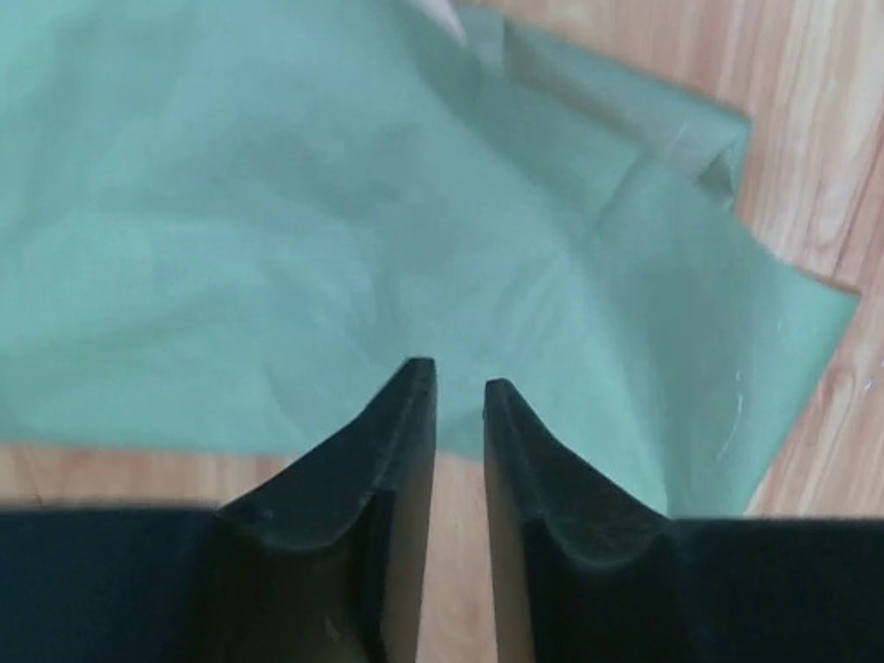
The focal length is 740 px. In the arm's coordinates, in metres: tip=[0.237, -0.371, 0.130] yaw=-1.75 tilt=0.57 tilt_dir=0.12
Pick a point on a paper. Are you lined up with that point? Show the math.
Paper: at (134, 182)
Going straight down, the gripper lands at: (517, 240)
Error right in the picture ≈ -0.137 m
Error up in the picture ≈ 0.015 m
Picture right, in the arm's axes = (cos(yaw), sin(yaw)) = (cos(-1.75), sin(-1.75)) = (-0.178, -0.984)
Picture up, in the arm's axes = (-sin(yaw), cos(yaw)) = (0.984, -0.178)
Move = error right × picture right + error up × picture up = -0.137 × (-0.178, -0.984) + 0.015 × (0.984, -0.178) = (0.039, 0.132) m
Goal = tip + move = (0.237, -0.371) + (0.039, 0.132) = (0.276, -0.239) m
Length of the move = √(0.039² + 0.132²) = 0.138 m
Lined up (within 0.02 m)? 0.138 ≥ 0.02, so no
